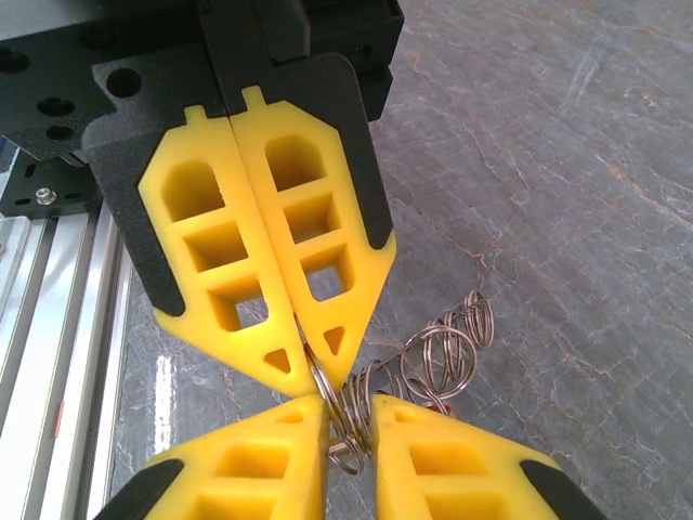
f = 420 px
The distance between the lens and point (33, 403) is 9.4 inches.
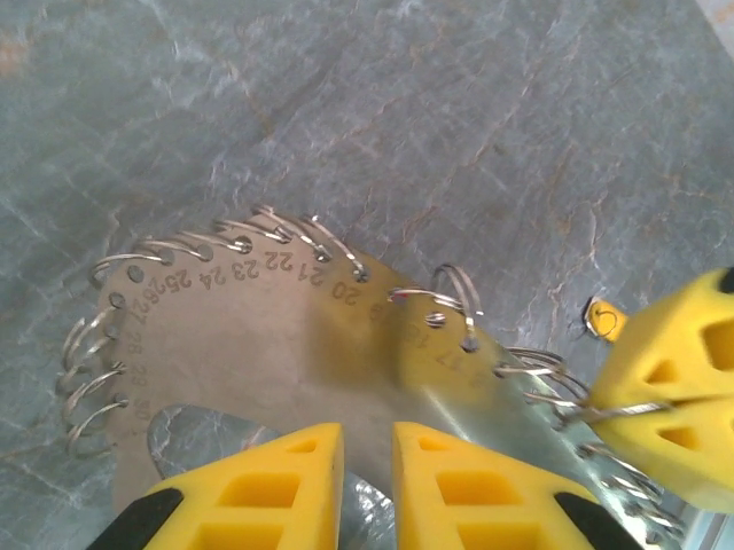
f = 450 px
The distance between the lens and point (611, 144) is 12.7 inches.
